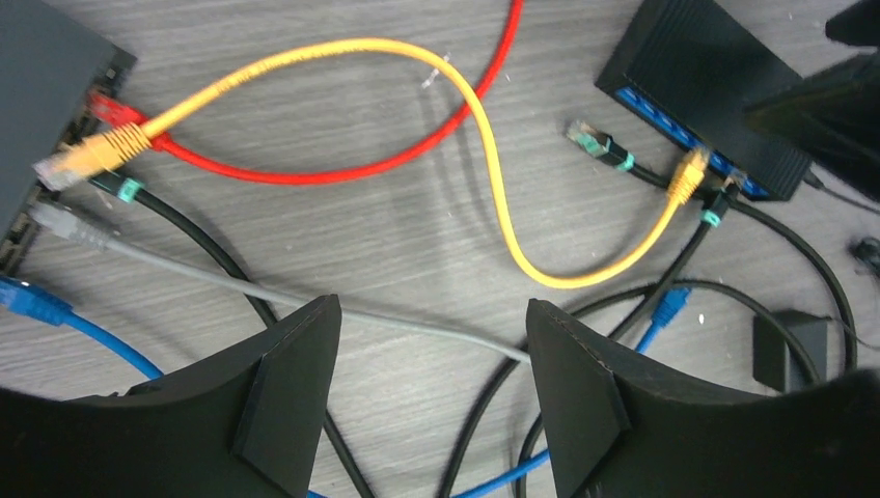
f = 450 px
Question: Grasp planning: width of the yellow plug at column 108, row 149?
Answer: 1.6 cm

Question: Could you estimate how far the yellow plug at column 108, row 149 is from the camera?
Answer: 19.9 cm

